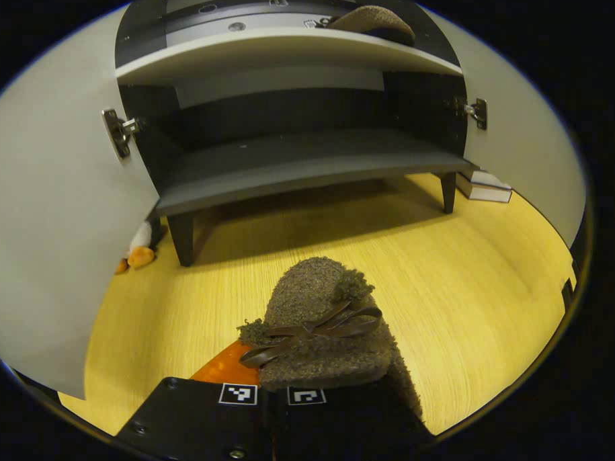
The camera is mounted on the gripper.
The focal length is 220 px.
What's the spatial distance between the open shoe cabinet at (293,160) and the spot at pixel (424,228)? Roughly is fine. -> I get 24 centimeters.
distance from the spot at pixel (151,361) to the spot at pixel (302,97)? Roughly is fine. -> 59 centimeters
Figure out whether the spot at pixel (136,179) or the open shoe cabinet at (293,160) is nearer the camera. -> The spot at pixel (136,179), I think.
